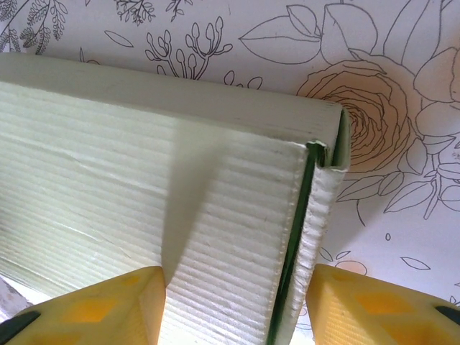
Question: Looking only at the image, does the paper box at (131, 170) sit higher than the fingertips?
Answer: Yes

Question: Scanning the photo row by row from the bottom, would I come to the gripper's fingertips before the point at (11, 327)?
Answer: No

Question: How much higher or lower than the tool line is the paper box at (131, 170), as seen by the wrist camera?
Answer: Up by 4 centimeters

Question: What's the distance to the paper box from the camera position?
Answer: 8 centimeters

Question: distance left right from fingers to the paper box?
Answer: Left by 3 centimeters

